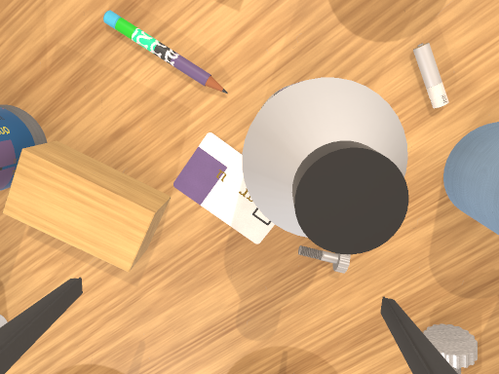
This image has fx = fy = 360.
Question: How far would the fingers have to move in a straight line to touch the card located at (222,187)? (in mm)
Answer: 166mm

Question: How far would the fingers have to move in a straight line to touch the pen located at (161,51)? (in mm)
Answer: 193mm

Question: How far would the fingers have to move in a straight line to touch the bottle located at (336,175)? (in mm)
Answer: 58mm

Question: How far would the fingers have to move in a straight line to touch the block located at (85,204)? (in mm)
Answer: 170mm

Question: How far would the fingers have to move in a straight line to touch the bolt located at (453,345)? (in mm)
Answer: 244mm

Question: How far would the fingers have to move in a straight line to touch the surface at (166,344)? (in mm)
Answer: 242mm

